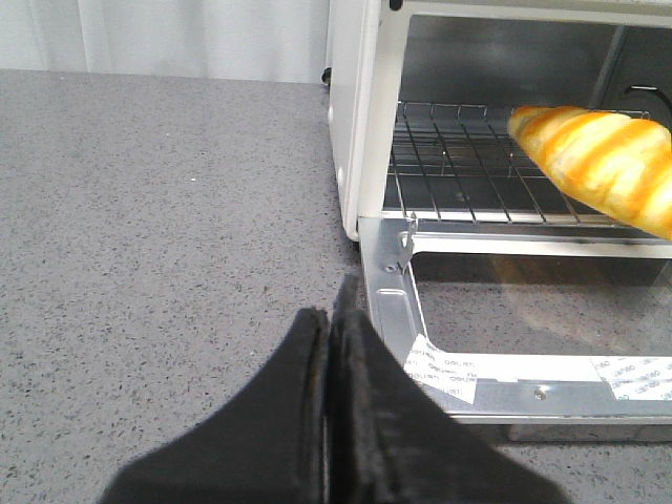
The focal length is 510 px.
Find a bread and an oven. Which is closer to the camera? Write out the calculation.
Bread: pixel (607, 160), depth ≈ 32.8 cm
Oven: pixel (582, 372), depth ≈ 28.0 cm
Depths: 28.0 < 32.8
Closer: oven
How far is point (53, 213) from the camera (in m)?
0.43
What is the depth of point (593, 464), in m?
0.27
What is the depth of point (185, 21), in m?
0.66
